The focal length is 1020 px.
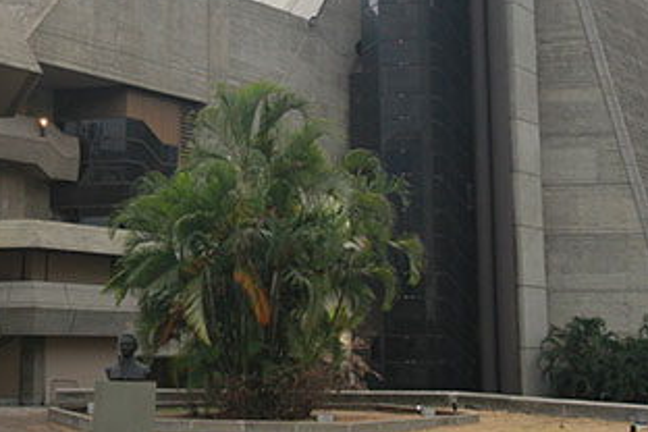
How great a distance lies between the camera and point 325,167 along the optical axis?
18.0 metres

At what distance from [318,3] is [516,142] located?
9.86 m

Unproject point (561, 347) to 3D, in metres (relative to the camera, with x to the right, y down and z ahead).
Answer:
(7.45, 4.13, 32.83)

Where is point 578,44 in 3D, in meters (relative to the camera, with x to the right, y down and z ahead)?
(9.06, -6.13, 36.83)

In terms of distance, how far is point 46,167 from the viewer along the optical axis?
31451mm

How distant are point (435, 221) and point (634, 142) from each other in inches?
324

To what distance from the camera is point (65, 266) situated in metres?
30.1

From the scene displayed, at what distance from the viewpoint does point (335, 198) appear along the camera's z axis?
58.5 ft

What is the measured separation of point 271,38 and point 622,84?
12.8 meters

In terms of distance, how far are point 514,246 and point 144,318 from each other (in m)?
18.5

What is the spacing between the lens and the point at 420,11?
113 ft

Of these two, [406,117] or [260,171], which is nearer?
[260,171]

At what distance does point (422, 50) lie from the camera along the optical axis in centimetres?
3434

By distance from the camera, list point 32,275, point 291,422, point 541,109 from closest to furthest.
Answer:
point 291,422 → point 32,275 → point 541,109

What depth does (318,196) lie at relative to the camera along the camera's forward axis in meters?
18.0

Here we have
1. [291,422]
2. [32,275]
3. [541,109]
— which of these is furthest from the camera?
[541,109]

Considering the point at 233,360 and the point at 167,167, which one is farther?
the point at 167,167

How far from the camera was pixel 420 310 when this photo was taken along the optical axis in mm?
32837

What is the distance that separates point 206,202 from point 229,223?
0.52 metres

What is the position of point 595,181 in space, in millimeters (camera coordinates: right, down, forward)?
(9287, -1198, 35707)

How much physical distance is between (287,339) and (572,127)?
21.8m

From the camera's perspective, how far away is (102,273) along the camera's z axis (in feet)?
102

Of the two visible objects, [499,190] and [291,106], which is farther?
[499,190]
